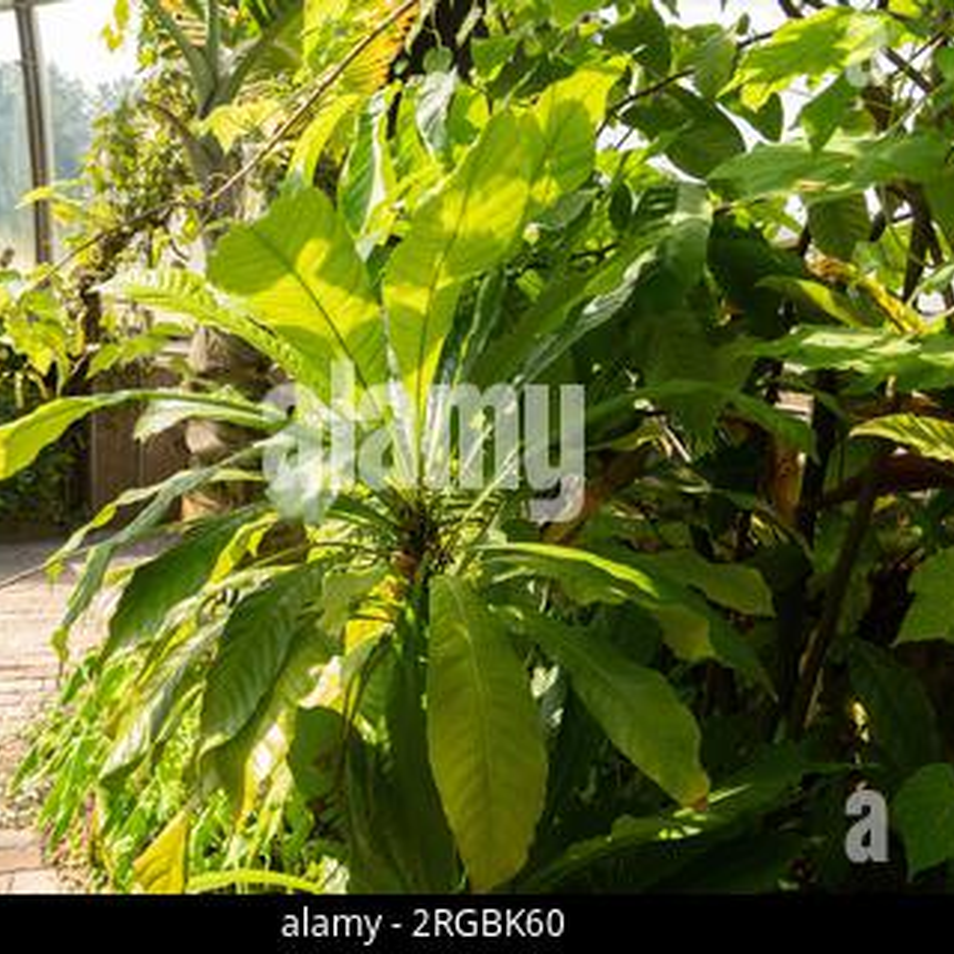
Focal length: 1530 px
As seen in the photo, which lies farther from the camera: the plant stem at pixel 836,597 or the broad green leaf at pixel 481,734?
the plant stem

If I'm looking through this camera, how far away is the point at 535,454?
about 2.23 m

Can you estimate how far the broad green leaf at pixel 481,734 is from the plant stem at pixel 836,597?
about 0.67 m

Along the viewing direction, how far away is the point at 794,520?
about 2.47 m

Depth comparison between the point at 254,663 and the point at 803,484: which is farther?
the point at 803,484

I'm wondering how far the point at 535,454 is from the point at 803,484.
about 0.54 m

